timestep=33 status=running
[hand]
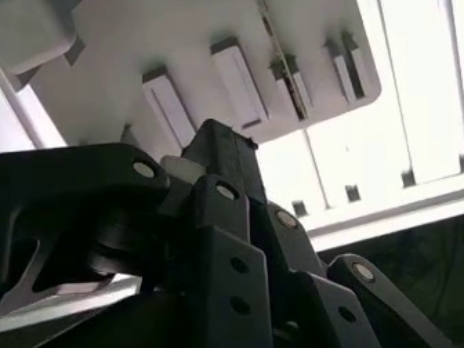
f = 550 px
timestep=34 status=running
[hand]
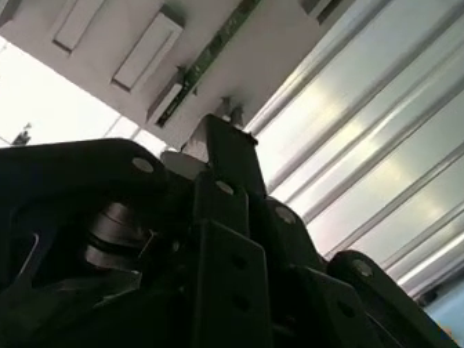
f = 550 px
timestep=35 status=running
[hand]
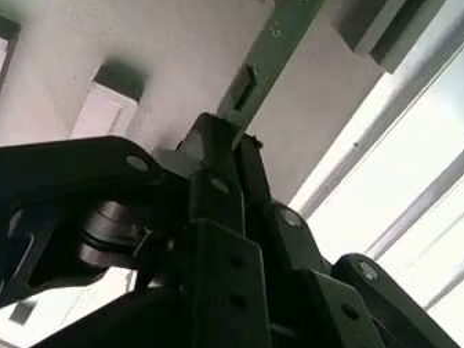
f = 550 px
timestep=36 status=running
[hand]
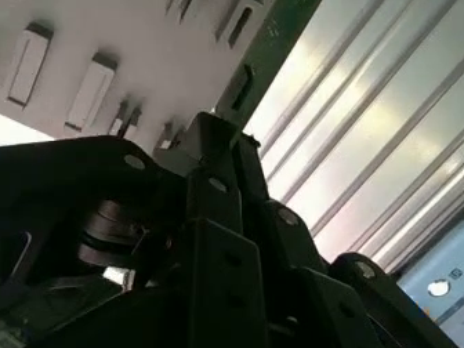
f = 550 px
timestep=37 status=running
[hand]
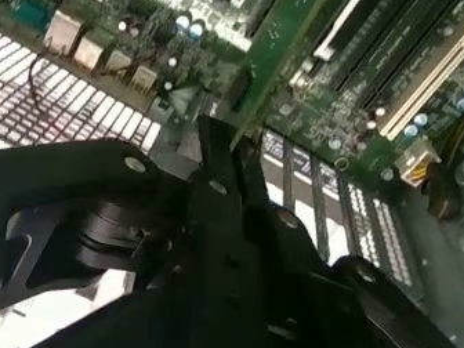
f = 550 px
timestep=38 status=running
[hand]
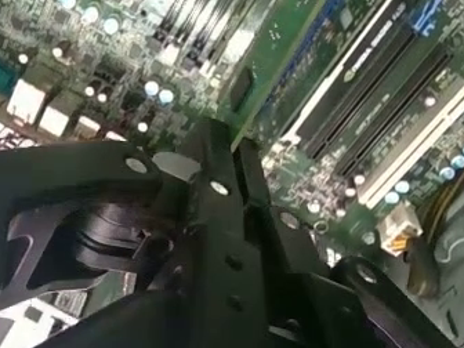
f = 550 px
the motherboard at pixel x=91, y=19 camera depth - 11.5 inches
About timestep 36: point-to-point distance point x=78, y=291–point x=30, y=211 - 0.9 inches
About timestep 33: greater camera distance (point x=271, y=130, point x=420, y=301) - Point x=420, y=301
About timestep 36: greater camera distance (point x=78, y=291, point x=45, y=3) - Point x=45, y=3
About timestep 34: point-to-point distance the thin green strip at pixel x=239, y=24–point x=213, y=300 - 10.6 inches
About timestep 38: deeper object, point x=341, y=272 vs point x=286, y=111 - Point x=286, y=111
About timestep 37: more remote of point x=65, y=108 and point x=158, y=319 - Point x=65, y=108
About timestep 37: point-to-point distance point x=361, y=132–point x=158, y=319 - 11.6 inches
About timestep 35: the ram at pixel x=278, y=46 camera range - 6.2 inches
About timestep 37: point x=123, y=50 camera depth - 13.2 inches
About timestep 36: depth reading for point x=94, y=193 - 4.1 inches
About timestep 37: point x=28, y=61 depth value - 11.7 inches
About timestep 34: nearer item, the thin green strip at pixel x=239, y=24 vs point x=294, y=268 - Point x=294, y=268
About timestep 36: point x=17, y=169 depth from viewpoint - 3.7 inches
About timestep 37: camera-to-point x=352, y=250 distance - 11.5 inches
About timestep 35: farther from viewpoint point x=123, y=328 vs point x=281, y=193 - Point x=281, y=193
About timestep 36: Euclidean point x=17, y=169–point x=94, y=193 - 0.6 inches
